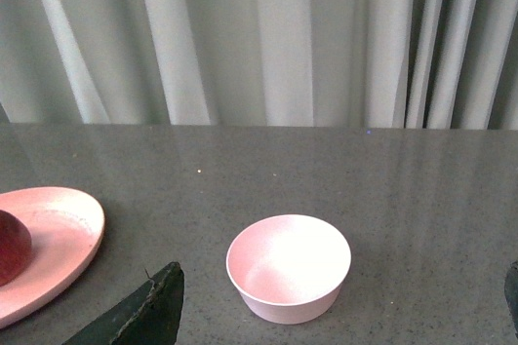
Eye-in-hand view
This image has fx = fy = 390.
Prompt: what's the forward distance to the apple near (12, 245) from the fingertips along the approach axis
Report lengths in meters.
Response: 0.236 m

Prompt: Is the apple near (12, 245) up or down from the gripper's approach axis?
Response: down

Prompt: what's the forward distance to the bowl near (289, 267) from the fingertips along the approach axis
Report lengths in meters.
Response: 0.247 m

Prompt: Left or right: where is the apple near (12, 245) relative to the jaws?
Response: left

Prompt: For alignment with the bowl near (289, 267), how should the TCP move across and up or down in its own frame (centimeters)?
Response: left 3.4 cm, down 22.0 cm

